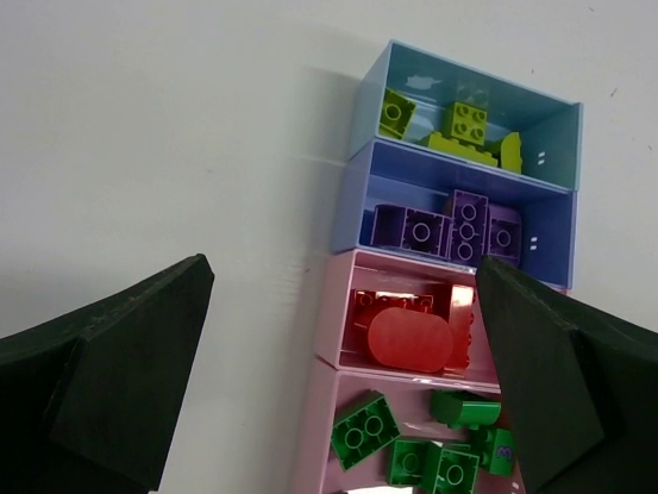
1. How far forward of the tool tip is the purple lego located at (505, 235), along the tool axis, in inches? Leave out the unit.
5.9
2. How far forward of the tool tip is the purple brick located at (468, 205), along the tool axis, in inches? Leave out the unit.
6.4
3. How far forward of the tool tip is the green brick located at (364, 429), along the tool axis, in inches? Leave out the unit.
0.3
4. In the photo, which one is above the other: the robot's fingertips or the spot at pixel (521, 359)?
the robot's fingertips
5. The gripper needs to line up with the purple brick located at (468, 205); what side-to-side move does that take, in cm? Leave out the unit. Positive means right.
9.3
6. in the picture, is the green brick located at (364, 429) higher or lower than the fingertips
lower
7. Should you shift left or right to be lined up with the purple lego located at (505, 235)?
right
